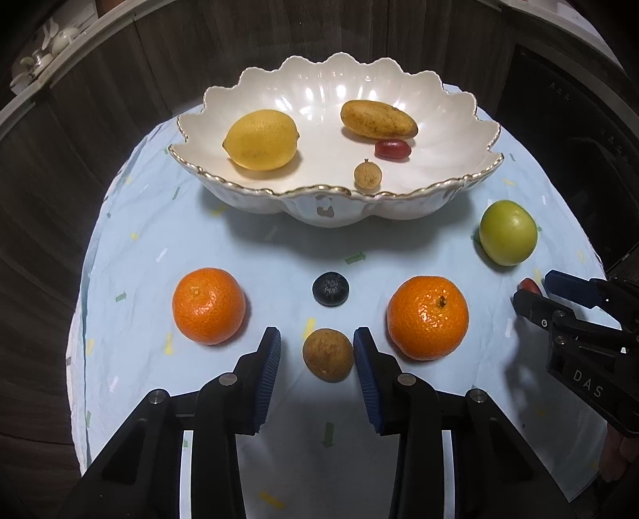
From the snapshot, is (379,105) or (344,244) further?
(379,105)

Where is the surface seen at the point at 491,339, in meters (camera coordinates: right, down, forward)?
(0.115, 0.044, 0.128)

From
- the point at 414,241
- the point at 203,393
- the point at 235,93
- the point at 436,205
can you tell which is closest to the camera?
the point at 203,393

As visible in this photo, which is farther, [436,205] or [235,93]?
[235,93]

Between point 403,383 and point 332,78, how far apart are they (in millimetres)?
326

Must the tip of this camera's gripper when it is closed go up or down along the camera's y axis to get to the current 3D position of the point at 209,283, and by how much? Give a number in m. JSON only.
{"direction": "up", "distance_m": 0.029}

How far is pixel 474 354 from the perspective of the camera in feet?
0.41

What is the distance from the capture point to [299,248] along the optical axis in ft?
0.56

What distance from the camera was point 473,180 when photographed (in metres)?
0.12

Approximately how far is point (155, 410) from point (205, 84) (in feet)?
2.22

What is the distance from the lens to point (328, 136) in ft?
0.73

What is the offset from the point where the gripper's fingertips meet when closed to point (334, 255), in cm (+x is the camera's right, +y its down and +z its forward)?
(1.2, -4.6, 3.6)

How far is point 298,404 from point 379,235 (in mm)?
123

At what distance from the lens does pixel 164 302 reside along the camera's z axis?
154 mm

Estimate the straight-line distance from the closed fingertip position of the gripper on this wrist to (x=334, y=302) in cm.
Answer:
2.4

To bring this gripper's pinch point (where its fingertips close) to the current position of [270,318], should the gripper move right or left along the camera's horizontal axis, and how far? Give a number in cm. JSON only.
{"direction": "left", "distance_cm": 2.8}

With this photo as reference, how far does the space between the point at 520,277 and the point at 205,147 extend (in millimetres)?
282

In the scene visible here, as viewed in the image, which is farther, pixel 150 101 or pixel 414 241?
pixel 150 101

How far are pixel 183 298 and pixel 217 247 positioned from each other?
0.205 ft

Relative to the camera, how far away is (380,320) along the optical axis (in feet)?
0.47

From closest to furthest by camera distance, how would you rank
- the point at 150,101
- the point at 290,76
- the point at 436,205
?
the point at 436,205 < the point at 290,76 < the point at 150,101

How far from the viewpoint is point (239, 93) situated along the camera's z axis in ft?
0.71

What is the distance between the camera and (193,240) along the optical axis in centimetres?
17.8

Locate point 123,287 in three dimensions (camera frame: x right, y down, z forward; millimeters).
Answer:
(-163, 13, 161)

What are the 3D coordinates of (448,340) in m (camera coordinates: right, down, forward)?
(0.066, 0.034, 0.107)

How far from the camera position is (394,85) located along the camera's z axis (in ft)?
0.73

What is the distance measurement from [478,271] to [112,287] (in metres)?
0.30
